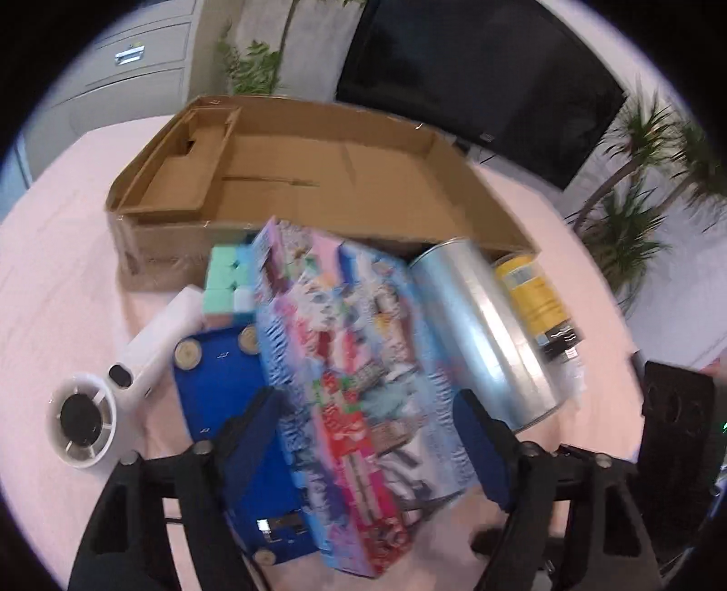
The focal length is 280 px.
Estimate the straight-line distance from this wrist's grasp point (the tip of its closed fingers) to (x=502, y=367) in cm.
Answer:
8.8

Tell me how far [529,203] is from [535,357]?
23.92 inches

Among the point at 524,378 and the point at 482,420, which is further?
the point at 524,378

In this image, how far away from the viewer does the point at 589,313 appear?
0.382 metres

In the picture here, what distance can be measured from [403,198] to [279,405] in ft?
1.038

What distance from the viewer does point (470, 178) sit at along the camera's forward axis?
1.227 ft

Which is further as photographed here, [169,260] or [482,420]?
[169,260]

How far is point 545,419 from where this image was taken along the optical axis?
223 mm

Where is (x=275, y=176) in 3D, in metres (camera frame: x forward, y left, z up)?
(0.299, 0.110, 0.165)

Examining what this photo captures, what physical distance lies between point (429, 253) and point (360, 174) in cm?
22.4

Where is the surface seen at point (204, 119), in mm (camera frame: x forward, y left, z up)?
(266, 221, 264)

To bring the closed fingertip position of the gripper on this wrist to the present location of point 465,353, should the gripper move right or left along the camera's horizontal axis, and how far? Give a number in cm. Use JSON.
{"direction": "right", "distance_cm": 6.3}

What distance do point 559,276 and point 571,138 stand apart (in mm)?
851

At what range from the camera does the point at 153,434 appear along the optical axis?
121 millimetres

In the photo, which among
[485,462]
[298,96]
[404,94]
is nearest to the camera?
[485,462]

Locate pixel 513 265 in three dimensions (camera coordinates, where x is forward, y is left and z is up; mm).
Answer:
(218, -129, 41)

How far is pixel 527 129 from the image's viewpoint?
720mm

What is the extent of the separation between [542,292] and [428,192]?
25.2cm

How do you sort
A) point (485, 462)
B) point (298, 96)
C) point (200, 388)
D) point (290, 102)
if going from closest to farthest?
point (485, 462)
point (200, 388)
point (290, 102)
point (298, 96)

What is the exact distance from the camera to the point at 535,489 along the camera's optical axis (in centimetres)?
5.1

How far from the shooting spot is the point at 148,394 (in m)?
0.130

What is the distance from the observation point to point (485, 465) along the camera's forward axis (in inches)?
2.98

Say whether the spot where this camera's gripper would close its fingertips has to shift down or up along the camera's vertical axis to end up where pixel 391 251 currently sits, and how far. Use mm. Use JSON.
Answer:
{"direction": "up", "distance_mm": 77}

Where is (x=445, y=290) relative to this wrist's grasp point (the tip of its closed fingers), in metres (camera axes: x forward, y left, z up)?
(0.050, -0.053, 0.049)

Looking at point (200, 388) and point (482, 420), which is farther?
point (200, 388)

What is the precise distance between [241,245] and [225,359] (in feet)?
0.231

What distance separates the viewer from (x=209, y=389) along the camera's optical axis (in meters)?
0.118
